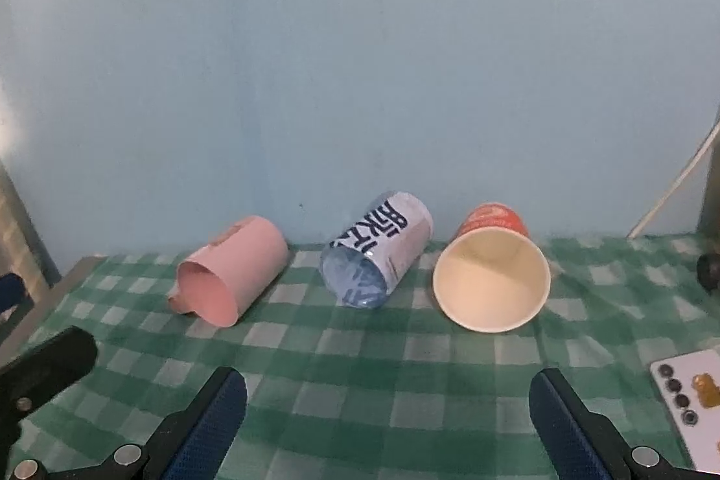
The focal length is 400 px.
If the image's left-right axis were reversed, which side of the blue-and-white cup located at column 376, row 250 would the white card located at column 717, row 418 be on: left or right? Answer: left
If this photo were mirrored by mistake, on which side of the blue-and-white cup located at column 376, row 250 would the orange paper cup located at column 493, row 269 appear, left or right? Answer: left
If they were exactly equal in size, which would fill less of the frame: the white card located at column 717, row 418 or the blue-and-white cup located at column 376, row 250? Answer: the blue-and-white cup
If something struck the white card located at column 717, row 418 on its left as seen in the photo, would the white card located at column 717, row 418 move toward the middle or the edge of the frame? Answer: the edge
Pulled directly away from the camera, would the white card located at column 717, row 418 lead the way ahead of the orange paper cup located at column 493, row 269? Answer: no
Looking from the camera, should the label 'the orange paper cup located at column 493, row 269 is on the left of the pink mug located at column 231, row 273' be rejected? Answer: yes
